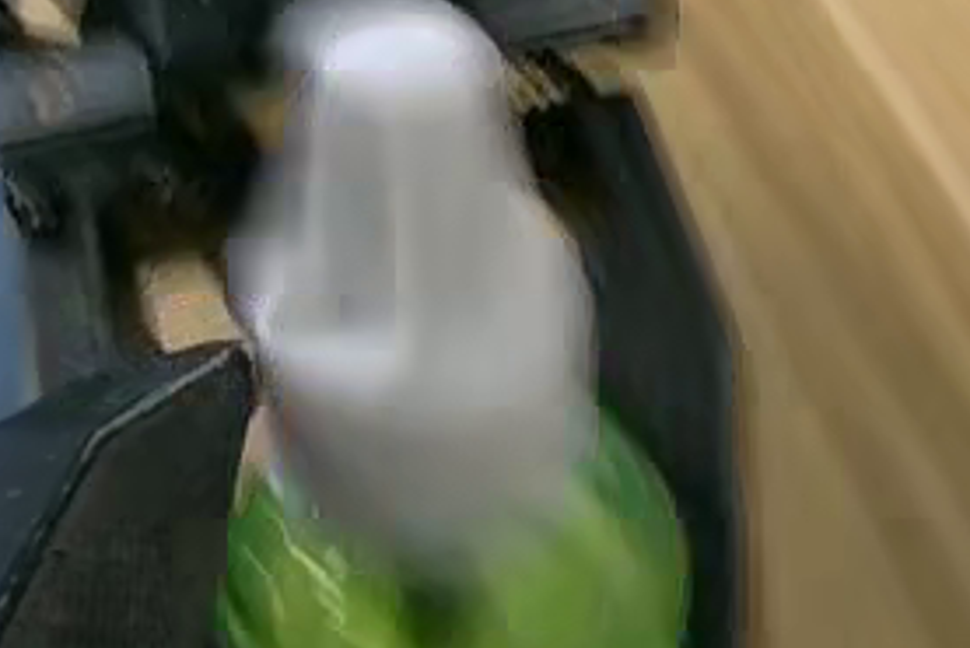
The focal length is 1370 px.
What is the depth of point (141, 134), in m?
0.155
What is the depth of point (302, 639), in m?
0.118
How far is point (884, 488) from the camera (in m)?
0.331
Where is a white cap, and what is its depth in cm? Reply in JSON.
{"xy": [404, 274], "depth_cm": 11.1}
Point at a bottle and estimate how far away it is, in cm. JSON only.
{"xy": [460, 569], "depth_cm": 12.0}
